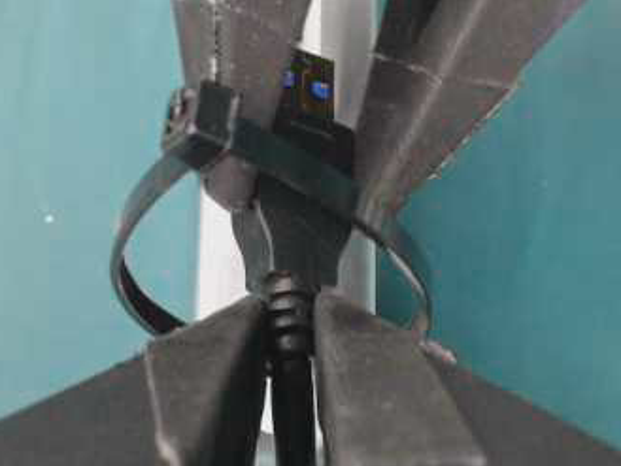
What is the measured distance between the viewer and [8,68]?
0.800 ft

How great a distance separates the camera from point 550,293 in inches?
9.28

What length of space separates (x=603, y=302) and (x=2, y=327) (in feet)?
0.370

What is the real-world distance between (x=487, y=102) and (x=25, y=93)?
13.2 centimetres

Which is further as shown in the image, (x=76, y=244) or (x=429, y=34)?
(x=76, y=244)

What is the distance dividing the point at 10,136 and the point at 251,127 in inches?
4.20

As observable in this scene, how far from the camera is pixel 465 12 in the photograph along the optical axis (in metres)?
0.127

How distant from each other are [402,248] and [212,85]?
1.37 inches

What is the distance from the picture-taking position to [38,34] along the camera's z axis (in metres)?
0.248

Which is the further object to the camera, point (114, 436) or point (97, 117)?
point (97, 117)

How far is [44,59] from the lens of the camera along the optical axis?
0.805ft

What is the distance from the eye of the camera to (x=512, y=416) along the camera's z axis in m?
0.095

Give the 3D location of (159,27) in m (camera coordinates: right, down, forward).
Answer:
(-0.031, -0.042, 0.251)

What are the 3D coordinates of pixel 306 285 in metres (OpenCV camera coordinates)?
(0.000, 0.007, 0.153)

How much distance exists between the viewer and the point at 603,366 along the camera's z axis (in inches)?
9.07

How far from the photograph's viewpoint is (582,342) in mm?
232

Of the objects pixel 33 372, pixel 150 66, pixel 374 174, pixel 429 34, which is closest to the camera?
pixel 429 34

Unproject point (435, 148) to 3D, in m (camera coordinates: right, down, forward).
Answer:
(0.014, -0.009, 0.137)

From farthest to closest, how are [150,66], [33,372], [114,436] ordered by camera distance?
[150,66] → [33,372] → [114,436]

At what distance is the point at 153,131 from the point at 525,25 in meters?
0.125

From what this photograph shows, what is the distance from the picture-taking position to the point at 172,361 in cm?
11.4

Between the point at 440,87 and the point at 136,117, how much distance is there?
120mm

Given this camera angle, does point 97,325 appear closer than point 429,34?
No
